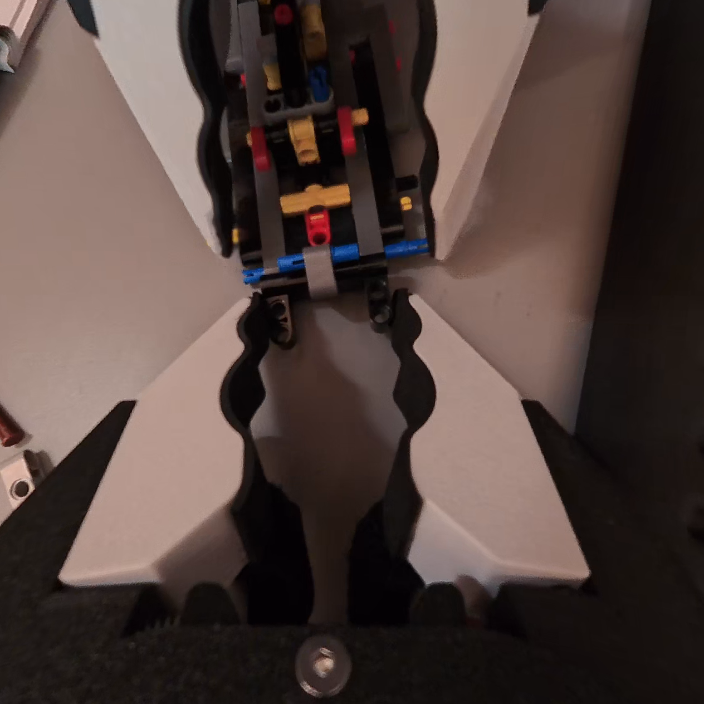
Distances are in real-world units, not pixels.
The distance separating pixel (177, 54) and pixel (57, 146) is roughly 0.105 meters.
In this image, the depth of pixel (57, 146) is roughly 0.168 meters.
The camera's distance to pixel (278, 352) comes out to 0.150 meters.
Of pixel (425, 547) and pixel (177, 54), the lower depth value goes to pixel (425, 547).
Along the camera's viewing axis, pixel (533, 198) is 0.164 meters out.
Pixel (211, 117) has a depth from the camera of 0.107 meters.
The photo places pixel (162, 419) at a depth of 0.087 meters.
